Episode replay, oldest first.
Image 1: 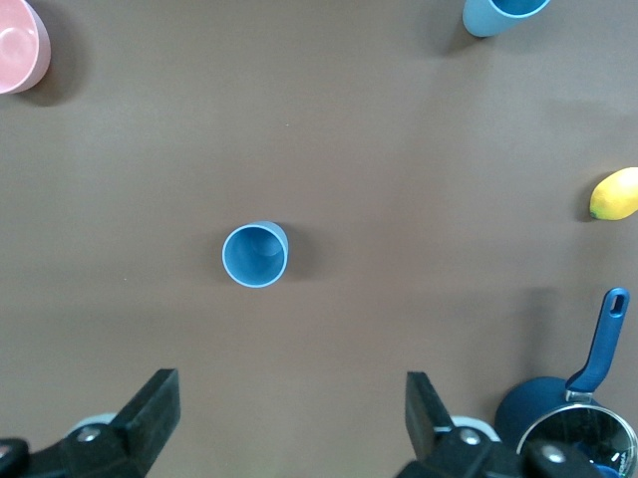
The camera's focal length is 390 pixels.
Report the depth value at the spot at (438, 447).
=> 10.2 centimetres.
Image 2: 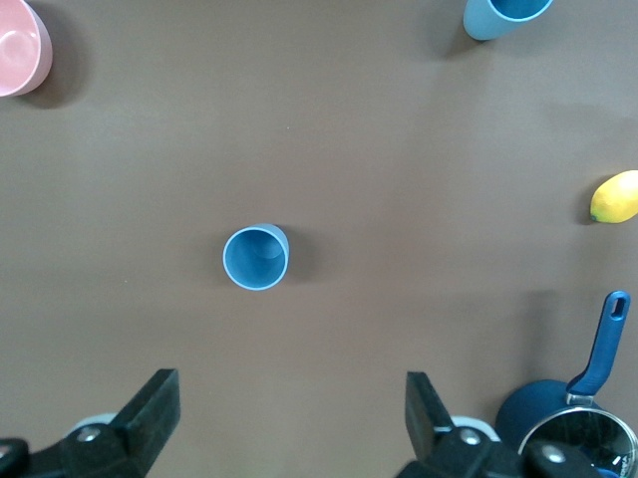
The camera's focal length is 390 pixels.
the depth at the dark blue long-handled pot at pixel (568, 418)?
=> 52.2 centimetres.
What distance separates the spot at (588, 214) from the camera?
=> 55.2 centimetres.
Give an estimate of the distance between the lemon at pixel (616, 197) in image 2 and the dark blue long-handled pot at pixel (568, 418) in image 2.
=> 30.6 centimetres.
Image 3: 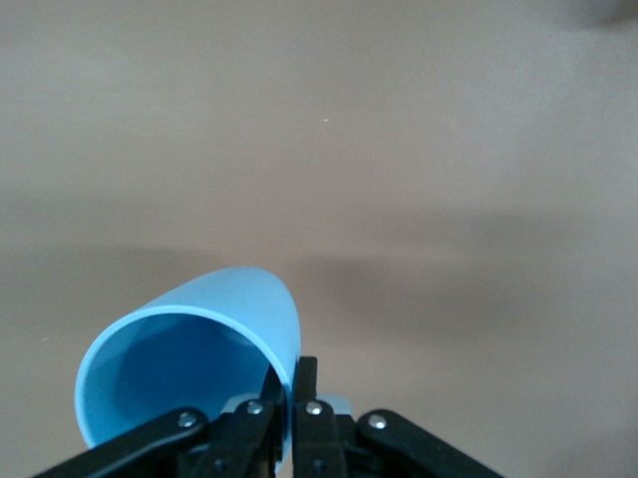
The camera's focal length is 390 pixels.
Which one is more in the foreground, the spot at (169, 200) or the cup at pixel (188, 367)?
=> The cup at pixel (188, 367).
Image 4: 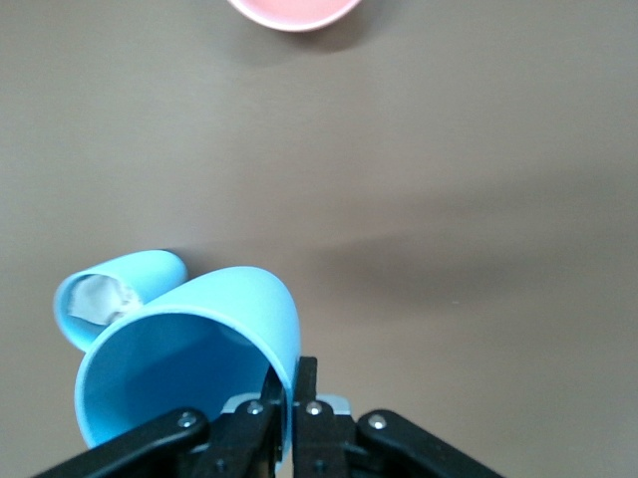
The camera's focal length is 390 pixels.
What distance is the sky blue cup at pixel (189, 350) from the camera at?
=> 21.3 centimetres.
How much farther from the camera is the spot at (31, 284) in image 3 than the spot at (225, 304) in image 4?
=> 20.3 centimetres.
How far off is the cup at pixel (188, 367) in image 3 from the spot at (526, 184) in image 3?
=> 30.3 centimetres.
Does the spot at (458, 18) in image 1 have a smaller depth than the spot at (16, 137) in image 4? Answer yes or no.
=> No.
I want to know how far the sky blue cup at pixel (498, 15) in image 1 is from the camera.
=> 42.8 centimetres.
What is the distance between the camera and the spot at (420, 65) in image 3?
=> 30.7 centimetres.
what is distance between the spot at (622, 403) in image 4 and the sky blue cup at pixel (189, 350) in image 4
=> 44.5 centimetres.
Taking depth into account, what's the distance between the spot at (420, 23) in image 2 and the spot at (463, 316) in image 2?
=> 41.9 centimetres.
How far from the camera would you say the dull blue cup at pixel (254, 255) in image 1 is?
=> 56.1 centimetres.
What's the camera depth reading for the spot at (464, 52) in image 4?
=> 33.1 centimetres.
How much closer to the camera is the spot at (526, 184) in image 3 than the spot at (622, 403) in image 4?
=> 6.9 centimetres.
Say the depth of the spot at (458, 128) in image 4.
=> 34.7 centimetres.
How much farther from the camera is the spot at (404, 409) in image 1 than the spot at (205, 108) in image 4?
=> 25.8 centimetres.
